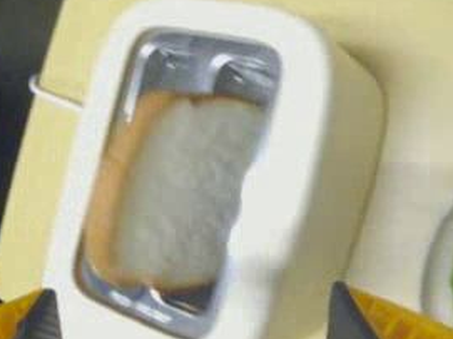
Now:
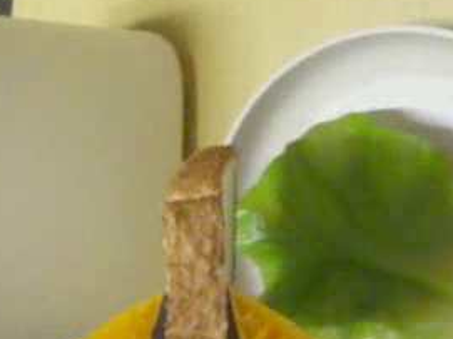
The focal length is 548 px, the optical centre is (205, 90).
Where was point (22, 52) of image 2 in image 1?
[352, 79]
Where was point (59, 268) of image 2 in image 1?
[299, 303]
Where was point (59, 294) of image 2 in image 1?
[289, 330]
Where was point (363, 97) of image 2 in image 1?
out of view
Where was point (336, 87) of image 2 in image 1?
out of view
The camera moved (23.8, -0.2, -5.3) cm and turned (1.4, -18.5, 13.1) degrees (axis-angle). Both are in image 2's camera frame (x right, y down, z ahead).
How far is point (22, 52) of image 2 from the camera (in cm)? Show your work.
In image 1: (352, 79)
Lens distortion: too large to triangulate
Depth by eye ≈ 27.2 cm
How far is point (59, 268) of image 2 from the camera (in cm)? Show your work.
In image 1: (299, 303)
Lens distortion: too large to triangulate
Depth by eye ≈ 28.1 cm
